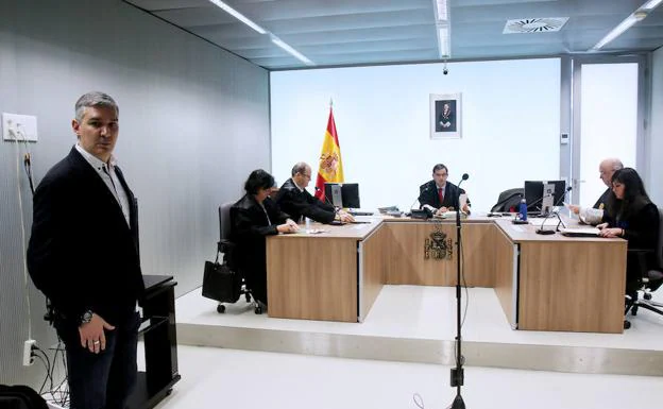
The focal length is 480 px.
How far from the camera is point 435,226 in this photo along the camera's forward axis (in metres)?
4.84

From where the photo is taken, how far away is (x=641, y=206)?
3393mm

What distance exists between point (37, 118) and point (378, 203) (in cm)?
471

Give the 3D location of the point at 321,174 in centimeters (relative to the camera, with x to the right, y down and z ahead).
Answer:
(-14, -41, 668)

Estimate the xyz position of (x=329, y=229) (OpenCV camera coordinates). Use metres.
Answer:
(-0.01, 0.21, 4.02)

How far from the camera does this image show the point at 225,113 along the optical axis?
18.5 feet

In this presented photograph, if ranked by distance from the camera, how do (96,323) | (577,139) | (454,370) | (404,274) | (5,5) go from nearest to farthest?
(96,323) < (454,370) < (5,5) < (404,274) < (577,139)

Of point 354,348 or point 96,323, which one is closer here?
point 96,323

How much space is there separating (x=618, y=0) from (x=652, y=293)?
2702 mm

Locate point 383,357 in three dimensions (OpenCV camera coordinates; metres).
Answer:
(0.35, 1.05, 3.31)

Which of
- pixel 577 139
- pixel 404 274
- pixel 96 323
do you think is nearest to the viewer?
pixel 96 323

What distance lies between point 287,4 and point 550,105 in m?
3.94

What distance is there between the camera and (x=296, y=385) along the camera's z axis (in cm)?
296

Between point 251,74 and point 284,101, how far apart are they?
2.58 ft

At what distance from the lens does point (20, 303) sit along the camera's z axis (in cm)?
283

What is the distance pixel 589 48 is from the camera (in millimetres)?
5934

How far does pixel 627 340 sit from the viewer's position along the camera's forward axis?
314cm

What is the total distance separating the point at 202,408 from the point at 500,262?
2.74m

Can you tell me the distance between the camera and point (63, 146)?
10.4 ft

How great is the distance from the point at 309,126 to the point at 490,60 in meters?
2.64

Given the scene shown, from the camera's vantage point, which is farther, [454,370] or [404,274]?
[404,274]

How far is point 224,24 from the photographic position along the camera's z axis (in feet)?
15.5

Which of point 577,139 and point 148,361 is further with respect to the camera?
point 577,139
